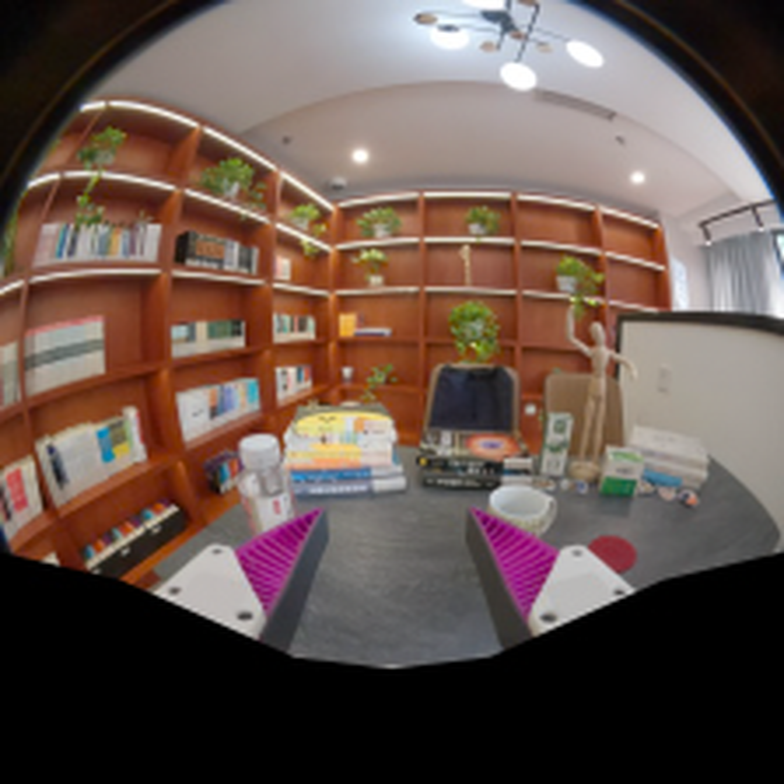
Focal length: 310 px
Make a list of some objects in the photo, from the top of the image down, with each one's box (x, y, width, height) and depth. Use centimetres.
1. wooden bookshelf: [0, 94, 672, 490]; 184.0 cm
2. green potted plant: [200, 158, 66, 48]; 118.5 cm
3. green potted plant: [290, 203, 32, 28]; 211.6 cm
4. green potted plant: [357, 206, 45, 32]; 236.0 cm
5. green potted plant: [466, 206, 34, 32]; 218.1 cm
6. green potted plant: [354, 248, 34, 39]; 248.6 cm
7. green potted plant: [556, 256, 50, 62]; 198.6 cm
8. green potted plant: [448, 301, 52, 63]; 235.1 cm
9. wooden mannequin figure: [567, 308, 70, 175]; 49.7 cm
10. book: [340, 312, 17, 24]; 277.3 cm
11. green potted plant: [360, 364, 39, 38]; 274.2 cm
12. green and white box: [539, 413, 35, 63]; 55.1 cm
13. clear plastic bottle: [238, 434, 56, 102]; 25.5 cm
14. green and white box: [598, 448, 46, 49]; 44.8 cm
15. white ceramic mug: [486, 486, 70, 50]; 35.4 cm
16. red round coaster: [588, 536, 49, 38]; 30.5 cm

